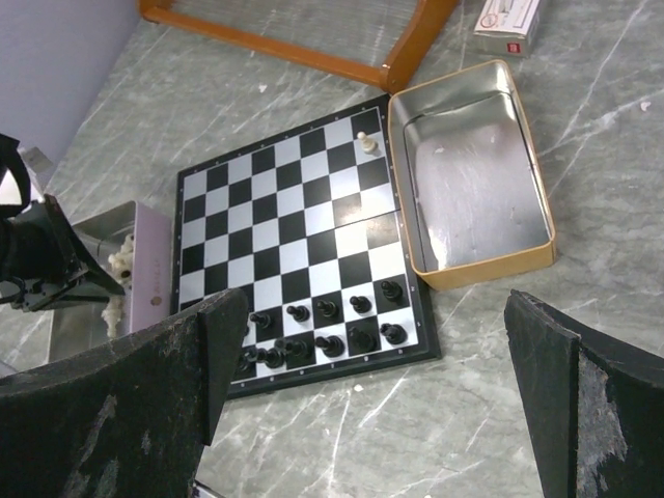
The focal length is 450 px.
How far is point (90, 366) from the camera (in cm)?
8.2
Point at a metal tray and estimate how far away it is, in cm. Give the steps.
Pixel: (462, 144)
Edge pixels: (400, 194), (535, 159)
Size in pixels = sqrt((535 - 400)^2 + (194 - 159)^2) = 139 px
Actual size: about 12.9 cm
Depth = focal length * actual size / size in pixels = 450 * 12.9 / 139 = 41.8 cm
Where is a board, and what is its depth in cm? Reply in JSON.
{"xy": [291, 222], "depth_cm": 46.7}
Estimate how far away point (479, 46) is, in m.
0.468
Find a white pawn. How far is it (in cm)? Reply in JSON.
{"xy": [366, 140], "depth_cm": 46.2}
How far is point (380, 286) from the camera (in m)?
0.410
